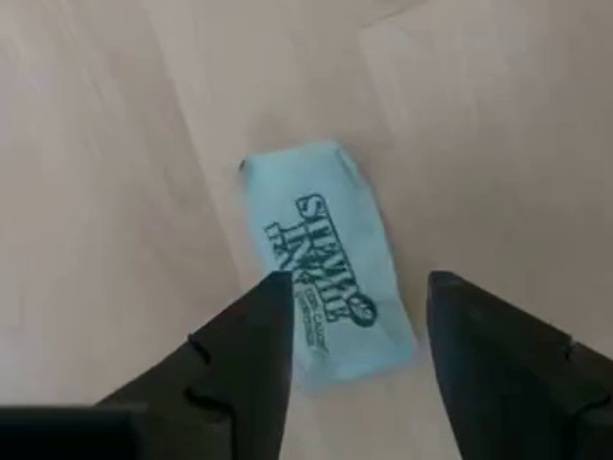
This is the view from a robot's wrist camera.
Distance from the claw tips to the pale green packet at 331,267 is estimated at 22 millimeters.
